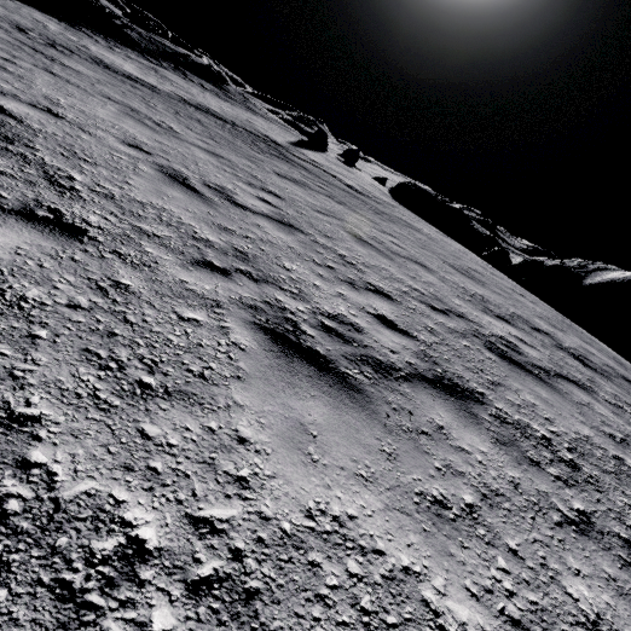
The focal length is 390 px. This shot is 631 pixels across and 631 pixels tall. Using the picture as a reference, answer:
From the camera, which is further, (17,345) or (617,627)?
(617,627)

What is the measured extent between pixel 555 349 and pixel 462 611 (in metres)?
7.95

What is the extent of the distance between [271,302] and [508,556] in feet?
8.98

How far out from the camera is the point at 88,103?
25.9ft

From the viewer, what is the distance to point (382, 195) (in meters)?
21.1

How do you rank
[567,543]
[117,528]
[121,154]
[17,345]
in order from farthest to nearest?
[121,154]
[567,543]
[17,345]
[117,528]

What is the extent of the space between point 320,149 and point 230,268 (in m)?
25.4

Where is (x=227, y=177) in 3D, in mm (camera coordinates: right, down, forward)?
(-1809, -2883, 7998)

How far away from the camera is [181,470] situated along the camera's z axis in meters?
1.87

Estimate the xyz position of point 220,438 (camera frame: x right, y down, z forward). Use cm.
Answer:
(-51, 66, 214)

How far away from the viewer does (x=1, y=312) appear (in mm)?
2185

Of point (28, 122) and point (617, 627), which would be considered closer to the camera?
point (617, 627)

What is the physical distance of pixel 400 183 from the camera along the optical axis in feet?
93.5

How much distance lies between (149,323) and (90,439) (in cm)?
105

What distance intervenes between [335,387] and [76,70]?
1257 centimetres

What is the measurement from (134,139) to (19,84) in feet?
6.37

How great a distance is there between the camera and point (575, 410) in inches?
210

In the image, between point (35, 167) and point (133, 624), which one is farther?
point (35, 167)

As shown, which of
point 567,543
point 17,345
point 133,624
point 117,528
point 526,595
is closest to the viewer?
point 133,624

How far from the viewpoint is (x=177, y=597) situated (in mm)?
1434

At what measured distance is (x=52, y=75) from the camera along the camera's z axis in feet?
28.2

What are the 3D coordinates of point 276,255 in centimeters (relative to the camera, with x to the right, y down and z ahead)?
(-52, -81, 520)

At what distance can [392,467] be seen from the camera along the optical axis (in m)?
2.59
